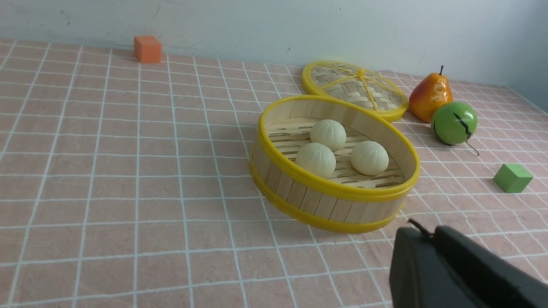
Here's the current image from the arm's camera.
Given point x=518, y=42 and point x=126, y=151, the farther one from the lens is point x=518, y=42.
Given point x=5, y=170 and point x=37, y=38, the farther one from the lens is point x=37, y=38.
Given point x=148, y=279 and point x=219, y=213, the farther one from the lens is point x=219, y=213.
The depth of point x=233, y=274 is 39 cm.
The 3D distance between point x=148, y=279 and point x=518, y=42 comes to 107 cm.
